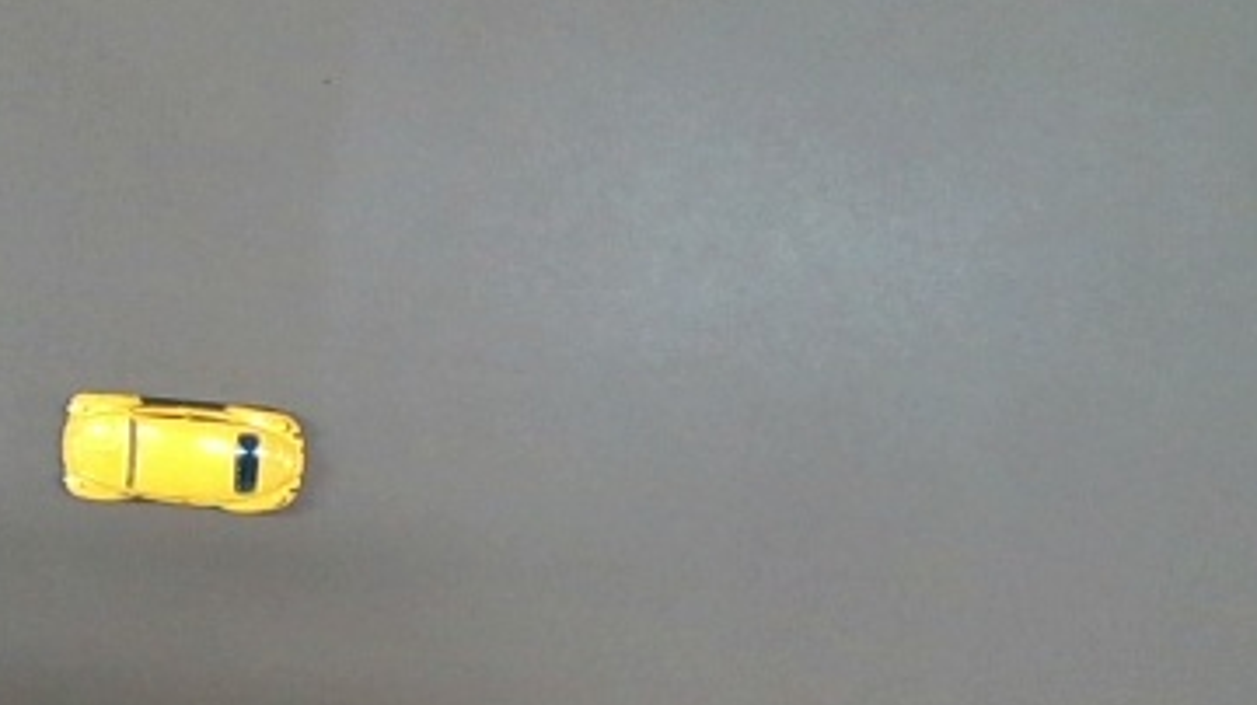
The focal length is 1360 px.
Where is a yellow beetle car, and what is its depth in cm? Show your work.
Position in the image: (232, 458)
Edges: (63, 443), (303, 463)
Apparent size = sqrt((303 - 63)**2 + (463 - 443)**2) = 241 px
Physical size ~ 10.2 cm
Distance = focal length * physical size / apparent size = 1360 * 10.2 / 241 = 57.6 cm
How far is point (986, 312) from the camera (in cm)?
60.0
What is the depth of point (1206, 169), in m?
0.591
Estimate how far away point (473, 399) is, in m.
0.607
